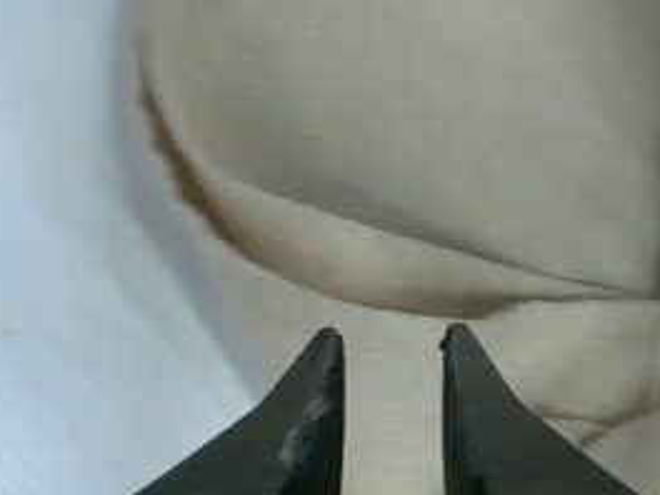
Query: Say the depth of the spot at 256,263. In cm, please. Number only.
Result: 25.2
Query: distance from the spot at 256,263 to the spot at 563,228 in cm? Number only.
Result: 8.8
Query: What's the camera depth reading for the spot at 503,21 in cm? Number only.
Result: 27.4
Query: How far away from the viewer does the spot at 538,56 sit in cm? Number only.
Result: 27.6
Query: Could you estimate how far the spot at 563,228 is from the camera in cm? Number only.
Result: 27.4
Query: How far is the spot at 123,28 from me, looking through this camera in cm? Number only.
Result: 24.7
